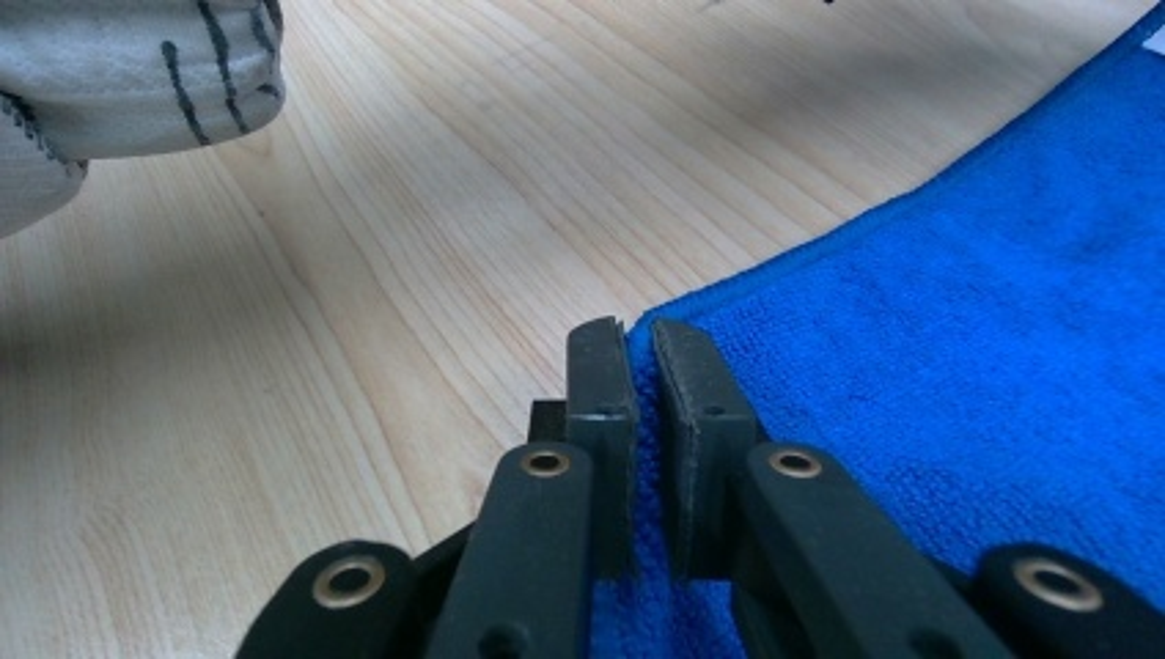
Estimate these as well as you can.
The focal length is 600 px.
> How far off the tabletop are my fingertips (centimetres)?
3.0
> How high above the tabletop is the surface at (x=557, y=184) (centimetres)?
0.0
